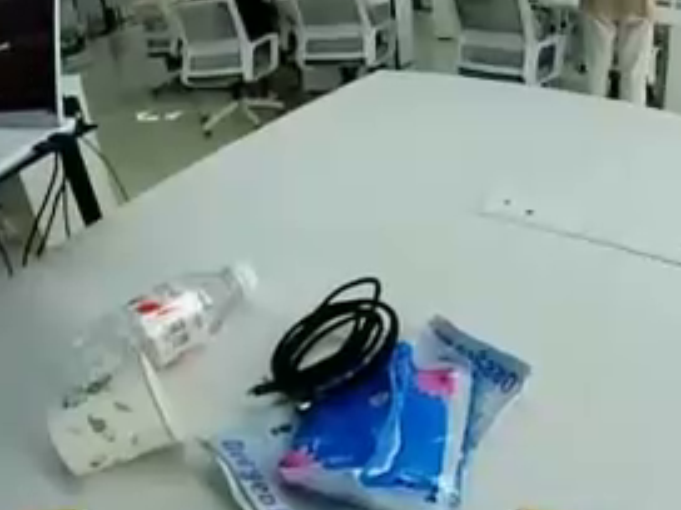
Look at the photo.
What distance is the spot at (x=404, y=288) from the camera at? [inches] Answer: 19.0in
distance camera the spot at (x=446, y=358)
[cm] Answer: 37.3cm
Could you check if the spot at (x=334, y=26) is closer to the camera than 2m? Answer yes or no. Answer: No
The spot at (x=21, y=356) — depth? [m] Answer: 0.435m
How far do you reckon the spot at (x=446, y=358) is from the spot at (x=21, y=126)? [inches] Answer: 23.5in
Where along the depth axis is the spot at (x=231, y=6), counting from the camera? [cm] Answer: 284.8cm
